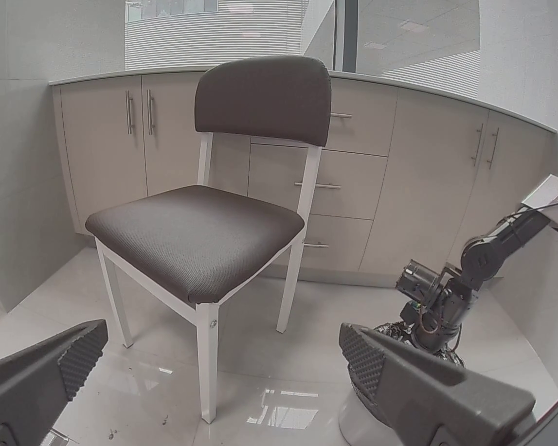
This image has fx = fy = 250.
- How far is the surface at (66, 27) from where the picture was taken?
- ~22.9 inches
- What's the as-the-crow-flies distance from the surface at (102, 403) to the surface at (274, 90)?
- ~35.3 inches
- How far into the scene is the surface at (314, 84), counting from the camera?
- ~20.0 inches
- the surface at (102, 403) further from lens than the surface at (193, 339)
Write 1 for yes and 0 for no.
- 0
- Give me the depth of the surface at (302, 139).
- ~22.0 inches
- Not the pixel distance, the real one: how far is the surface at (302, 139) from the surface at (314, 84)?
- ~4.9 inches
